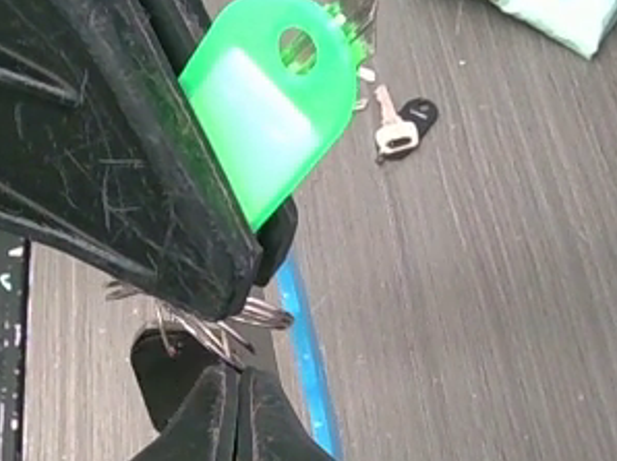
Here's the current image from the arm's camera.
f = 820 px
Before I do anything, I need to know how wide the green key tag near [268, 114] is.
2.2 cm
